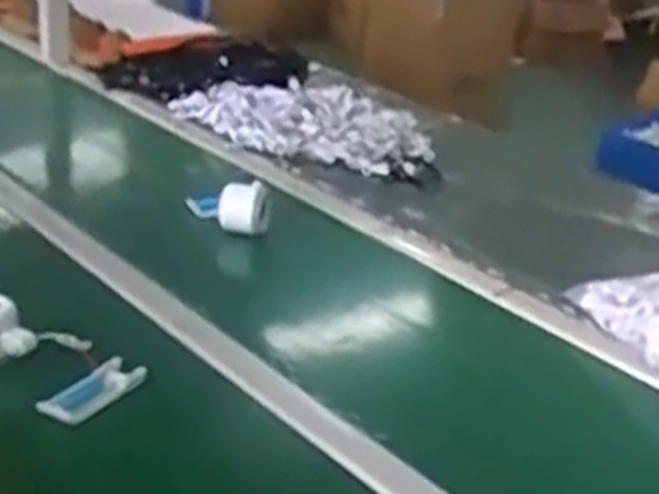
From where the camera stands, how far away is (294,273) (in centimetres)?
150.5

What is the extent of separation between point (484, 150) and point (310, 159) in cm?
31.0

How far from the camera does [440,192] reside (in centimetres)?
167.3

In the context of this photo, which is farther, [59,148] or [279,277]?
[59,148]

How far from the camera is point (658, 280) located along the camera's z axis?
1.247 m

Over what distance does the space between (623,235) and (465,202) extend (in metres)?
0.245

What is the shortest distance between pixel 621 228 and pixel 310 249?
1.431 feet

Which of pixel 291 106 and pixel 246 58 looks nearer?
pixel 291 106

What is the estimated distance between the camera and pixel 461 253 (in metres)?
1.450

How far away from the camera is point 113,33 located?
2342 mm

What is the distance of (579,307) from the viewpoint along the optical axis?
4.143 feet

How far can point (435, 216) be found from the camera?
1630mm

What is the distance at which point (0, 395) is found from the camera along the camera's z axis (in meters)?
1.173

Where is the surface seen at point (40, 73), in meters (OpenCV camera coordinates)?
(-0.589, -0.353, 2.249)

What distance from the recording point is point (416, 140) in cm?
183.8

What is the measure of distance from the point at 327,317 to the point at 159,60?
983 mm

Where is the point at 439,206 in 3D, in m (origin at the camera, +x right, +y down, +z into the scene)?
(0.164, -0.061, 1.650)

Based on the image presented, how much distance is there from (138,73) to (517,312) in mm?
1164

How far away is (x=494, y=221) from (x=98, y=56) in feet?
3.528

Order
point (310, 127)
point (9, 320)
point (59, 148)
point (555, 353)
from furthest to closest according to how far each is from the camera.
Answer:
point (59, 148)
point (310, 127)
point (555, 353)
point (9, 320)

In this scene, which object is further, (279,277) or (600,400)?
(279,277)

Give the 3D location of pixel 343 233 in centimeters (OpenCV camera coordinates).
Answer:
(1.8, -1.7, 146.5)

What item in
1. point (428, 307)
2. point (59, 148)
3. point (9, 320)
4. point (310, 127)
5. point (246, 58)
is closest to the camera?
point (9, 320)
